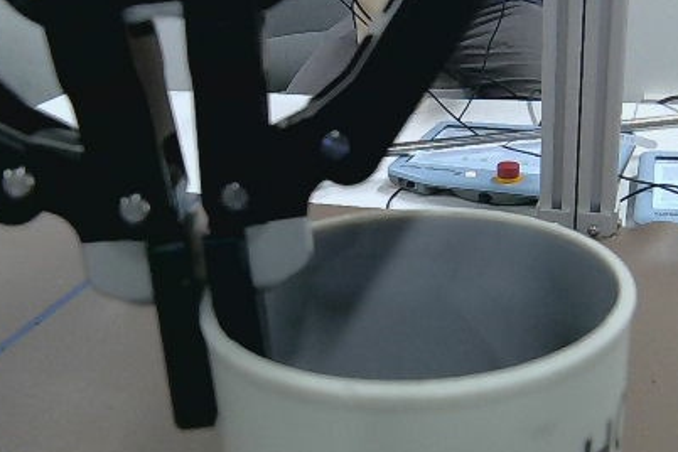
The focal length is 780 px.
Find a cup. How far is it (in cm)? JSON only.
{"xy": [422, 439], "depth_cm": 13.5}
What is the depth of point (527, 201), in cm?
95.1
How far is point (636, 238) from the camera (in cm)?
66.8
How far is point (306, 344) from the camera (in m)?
0.206
